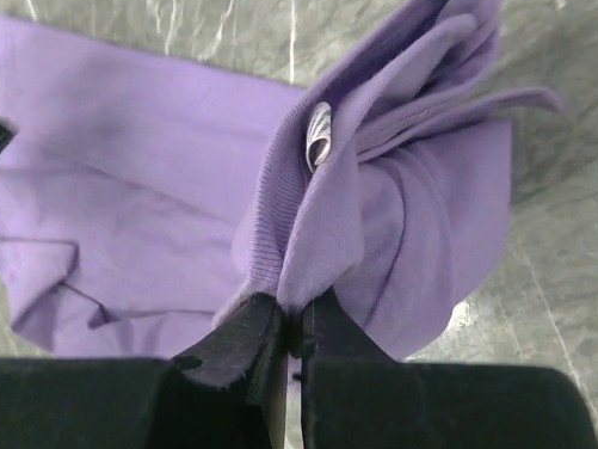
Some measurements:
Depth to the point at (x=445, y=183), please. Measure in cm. 18.8 cm
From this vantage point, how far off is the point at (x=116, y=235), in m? 0.401 m
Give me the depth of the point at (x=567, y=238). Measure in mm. 244 mm
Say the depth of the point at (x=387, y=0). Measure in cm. 27.1 cm
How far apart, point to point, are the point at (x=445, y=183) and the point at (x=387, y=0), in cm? 14.1 cm
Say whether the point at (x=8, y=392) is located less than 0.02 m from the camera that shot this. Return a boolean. False
